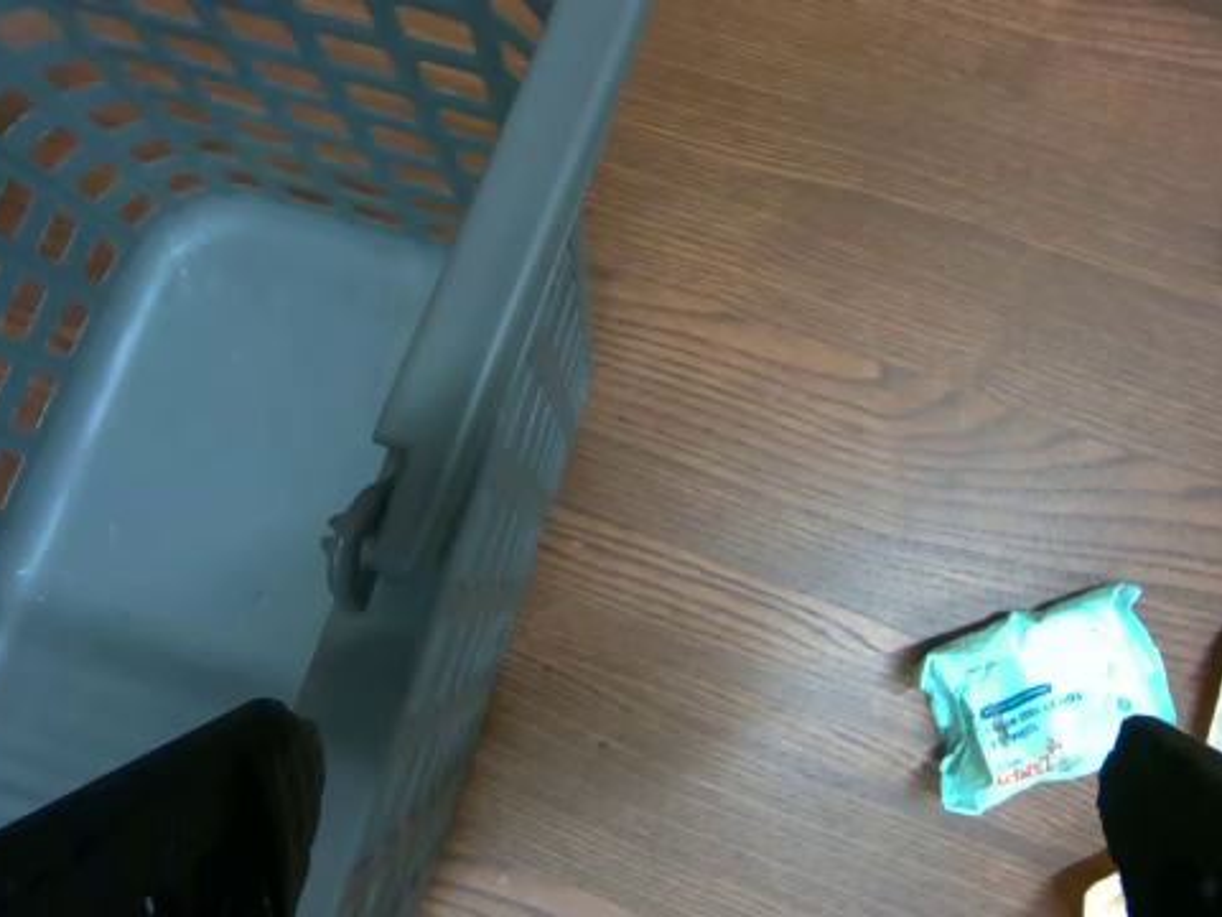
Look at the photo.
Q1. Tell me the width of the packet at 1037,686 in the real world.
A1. About 2.9 inches

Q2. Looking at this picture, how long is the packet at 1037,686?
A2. About 4.1 inches

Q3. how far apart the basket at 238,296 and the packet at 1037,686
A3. About 16.4 inches

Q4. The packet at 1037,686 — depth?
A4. About 14.4 inches

